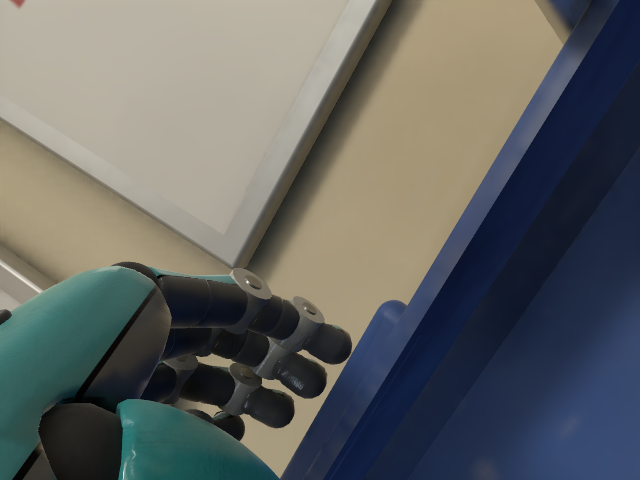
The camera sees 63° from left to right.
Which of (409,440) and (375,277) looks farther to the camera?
(375,277)

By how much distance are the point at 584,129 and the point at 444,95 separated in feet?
0.387

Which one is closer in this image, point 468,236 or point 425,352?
point 468,236

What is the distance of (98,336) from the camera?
0.066 metres

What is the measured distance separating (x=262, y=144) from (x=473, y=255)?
0.147 m

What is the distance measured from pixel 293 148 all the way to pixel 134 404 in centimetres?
17.8

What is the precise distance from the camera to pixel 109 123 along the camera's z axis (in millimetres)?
248

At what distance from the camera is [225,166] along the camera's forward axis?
0.766ft

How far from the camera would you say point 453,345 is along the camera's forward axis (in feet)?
0.473

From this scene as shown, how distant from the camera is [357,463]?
13.6cm

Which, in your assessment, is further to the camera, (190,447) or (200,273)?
(200,273)

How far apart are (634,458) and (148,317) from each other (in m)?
0.119

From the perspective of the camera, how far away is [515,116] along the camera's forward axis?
0.218 m

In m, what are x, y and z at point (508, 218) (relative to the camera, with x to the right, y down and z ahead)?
(0.038, -0.004, 0.106)

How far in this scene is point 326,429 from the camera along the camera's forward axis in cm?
11.4

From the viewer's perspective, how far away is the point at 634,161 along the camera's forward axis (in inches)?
4.78

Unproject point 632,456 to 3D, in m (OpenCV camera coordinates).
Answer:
(0.075, 0.052, 0.125)

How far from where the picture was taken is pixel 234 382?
126 mm

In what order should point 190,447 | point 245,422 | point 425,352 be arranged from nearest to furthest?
point 190,447 < point 425,352 < point 245,422

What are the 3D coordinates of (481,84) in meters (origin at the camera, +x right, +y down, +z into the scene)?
(0.069, -0.066, 0.221)

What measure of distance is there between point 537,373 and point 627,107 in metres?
0.069

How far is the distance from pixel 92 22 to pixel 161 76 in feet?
0.153

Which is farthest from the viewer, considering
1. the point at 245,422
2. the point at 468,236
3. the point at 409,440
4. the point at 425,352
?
the point at 245,422
